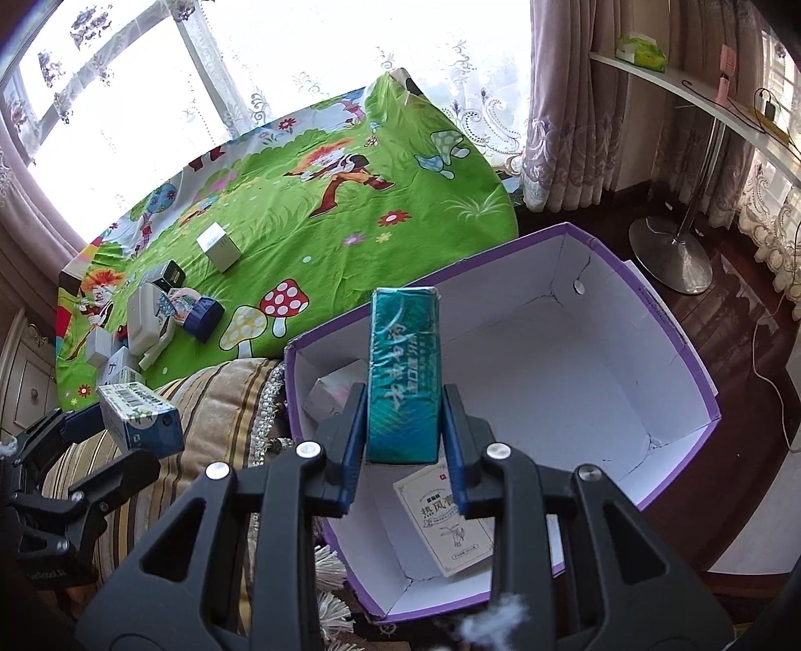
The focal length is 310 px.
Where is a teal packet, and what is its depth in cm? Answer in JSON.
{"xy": [404, 374], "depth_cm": 10.9}
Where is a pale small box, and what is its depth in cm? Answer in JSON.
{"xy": [333, 393], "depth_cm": 23.5}
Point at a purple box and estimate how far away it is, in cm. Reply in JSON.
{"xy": [666, 321], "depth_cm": 19.0}
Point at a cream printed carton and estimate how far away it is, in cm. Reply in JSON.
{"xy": [443, 524], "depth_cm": 20.3}
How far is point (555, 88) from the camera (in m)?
0.63
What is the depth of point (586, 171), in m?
0.88
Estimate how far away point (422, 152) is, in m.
0.39
